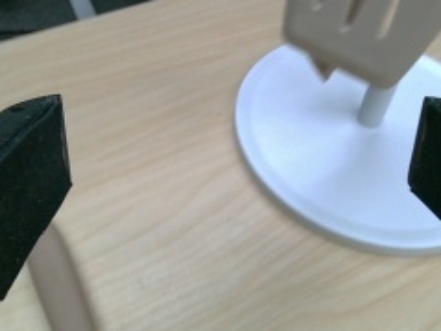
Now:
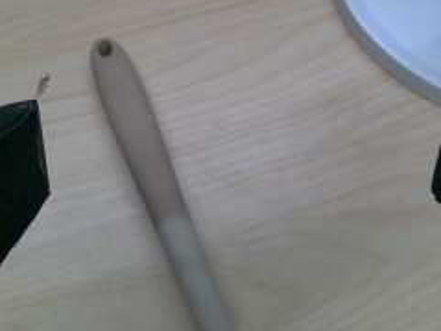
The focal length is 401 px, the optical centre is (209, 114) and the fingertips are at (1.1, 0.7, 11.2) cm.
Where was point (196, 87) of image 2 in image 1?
[121, 249]
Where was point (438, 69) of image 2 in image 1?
[320, 206]
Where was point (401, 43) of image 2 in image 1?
[291, 186]
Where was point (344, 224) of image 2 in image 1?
out of view
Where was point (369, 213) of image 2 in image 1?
out of view
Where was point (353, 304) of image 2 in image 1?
out of view
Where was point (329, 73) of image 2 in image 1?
[236, 219]
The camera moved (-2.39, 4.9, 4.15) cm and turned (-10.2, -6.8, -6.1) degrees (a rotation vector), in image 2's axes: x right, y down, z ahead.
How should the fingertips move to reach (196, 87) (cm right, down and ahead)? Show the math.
Match in image 1: (121, 249)
Lens distortion: small
With the camera's turn undone = (121, 249) rotated by (10.2, 6.8, 6.1) degrees = (163, 165)
Disparity in y = 165 − 87 = 78 px
Pixels from centre = 165 − 114 = 51 px
Depth = (focal length × move down − pixels from centre × move ahead) ÷ disparity = (401 × 4.9 − 51 × 4.15) ÷ 78 = (1964.9 − 211.65) ÷ 78 = 1753.25 ÷ 78 = 22.5 cm
Right of the camera = (x − centre x) × depth ÷ focal length = (196 − 209) × 22.5 ÷ 401 = -0.7 cm
Down from the camera = (y − centre y) × depth ÷ focal length = (87 − 114) × 22.5 ÷ 401 = -1.5 cm
From the fingertips = (right, down, depth) − fingertips = (-0.7, -1.5, 22.5) − (1.1, 0.7, 11.2) = (-1.8, -2.2, 11.3) cm
Would the fingertips close on that exact spot? no
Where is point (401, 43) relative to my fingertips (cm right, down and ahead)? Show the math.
Match in image 1: (291, 186)
Lens distortion: small
With the camera's turn undone = (291, 186) rotated by (10.2, 6.8, 6.1) degrees = (336, 126)
Disparity in y = 126 − 43 = 83 px
Pixels from centre = 126 − 114 = 12 px
Depth = (focal length × move down − pixels from centre × move ahead) ÷ disparity = (401 × 4.9 − 12 × 4.15) ÷ 83 = (1964.9 − 49.8) ÷ 83 = 1915.1 ÷ 83 = 23.1 cm
Right of the camera = (x − centre x) × depth ÷ focal length = (401 − 209) × 23.1 ÷ 401 = 11.1 cm
Down from the camera = (y − centre y) × depth ÷ focal length = (43 − 114) × 23.1 ÷ 401 = -4.1 cm
From the fingertips = (right, down, depth) − fingertips = (11.1, -4.1, 23.1) − (1.1, 0.7, 11.2) = (10.0, -4.8, 11.9) cm
Would the fingertips close on that exact spot? no
